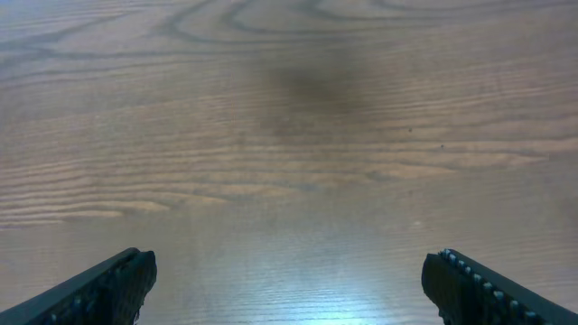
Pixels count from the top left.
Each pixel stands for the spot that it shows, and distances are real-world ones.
(1) how far away is the spot at (351, 34) from the spot at (502, 225)
Answer in a sentence.
Solution: The 3D distance between the spot at (502, 225) and the spot at (351, 34) comes to 291 millimeters.
(2) Estimate the camera's range to the spot at (498, 165). Answer in a sentence.
Solution: The photo places the spot at (498, 165) at a depth of 338 millimeters.
(3) What distance separates the spot at (497, 43) from the camera? Answer in a sentence.
Solution: Relative to the camera, the spot at (497, 43) sits at a depth of 366 millimeters.
(4) Tell me the distance between the camera and the spot at (502, 225). Answer in a sentence.
Solution: Seen from the camera, the spot at (502, 225) lies at a depth of 326 millimeters.
(5) Camera distance of the spot at (445, 213)? Answer in a sentence.
Solution: The spot at (445, 213) has a depth from the camera of 333 millimeters.
(6) From the spot at (227, 255), how far is the spot at (546, 116)? Answer in a sentence.
Solution: Between the spot at (227, 255) and the spot at (546, 116), the distance is 412 millimeters.
(7) The spot at (227, 255) — depth? Answer in a sentence.
Solution: The spot at (227, 255) lies at roughly 344 millimeters from the camera.
(8) Kindly provide the distance between the spot at (498, 165) and the spot at (497, 43). Answer in a sentence.
Solution: The vector from the spot at (498, 165) to the spot at (497, 43) has a length of 157 millimeters.
